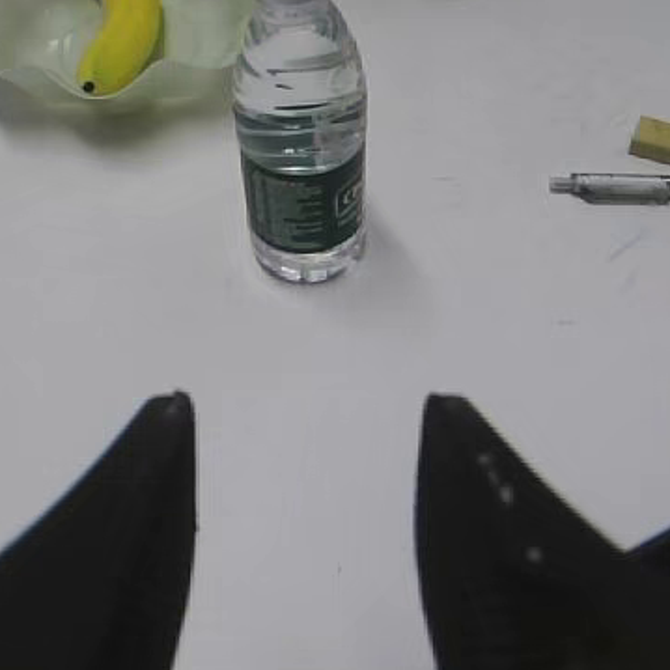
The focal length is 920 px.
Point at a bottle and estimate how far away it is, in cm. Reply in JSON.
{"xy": [295, 79], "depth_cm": 36.9}
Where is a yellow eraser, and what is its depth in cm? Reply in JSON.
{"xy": [669, 144], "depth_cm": 48.9}
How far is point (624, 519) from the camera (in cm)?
36.5
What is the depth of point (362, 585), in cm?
35.3
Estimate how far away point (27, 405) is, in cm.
41.5
